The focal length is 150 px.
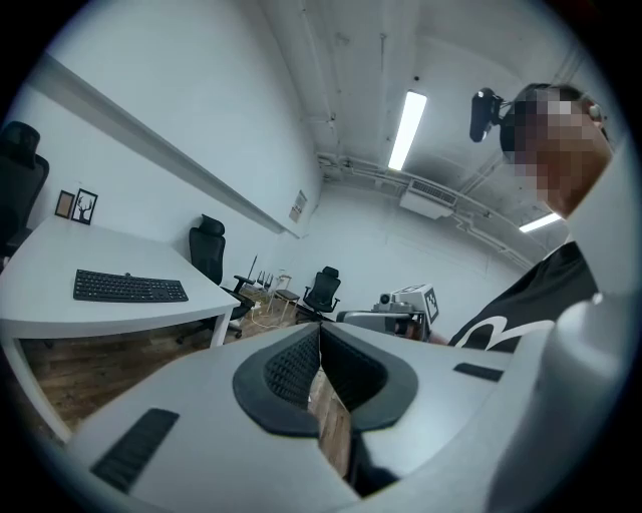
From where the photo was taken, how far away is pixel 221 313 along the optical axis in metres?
0.62

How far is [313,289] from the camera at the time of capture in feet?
8.88

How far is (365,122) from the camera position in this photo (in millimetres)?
1558

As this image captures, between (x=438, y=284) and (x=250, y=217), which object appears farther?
(x=438, y=284)

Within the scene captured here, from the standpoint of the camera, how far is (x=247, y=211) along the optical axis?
64.59 inches

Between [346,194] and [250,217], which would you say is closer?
[250,217]

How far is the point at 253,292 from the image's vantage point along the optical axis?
2.09 meters

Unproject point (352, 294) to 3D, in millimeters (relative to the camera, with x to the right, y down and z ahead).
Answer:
(606, 703, 2758)

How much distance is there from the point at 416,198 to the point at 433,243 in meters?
1.05

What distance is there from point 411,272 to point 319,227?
203.1 centimetres

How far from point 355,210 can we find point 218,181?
2.50 metres

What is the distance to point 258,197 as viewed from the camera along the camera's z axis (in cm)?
157.1

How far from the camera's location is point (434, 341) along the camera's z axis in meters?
0.19

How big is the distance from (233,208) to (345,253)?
2078 mm

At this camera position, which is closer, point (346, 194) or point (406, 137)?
point (406, 137)

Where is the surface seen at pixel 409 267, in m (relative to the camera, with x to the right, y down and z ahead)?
(1.722, 0.194, 2.652)

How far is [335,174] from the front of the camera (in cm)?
282.8
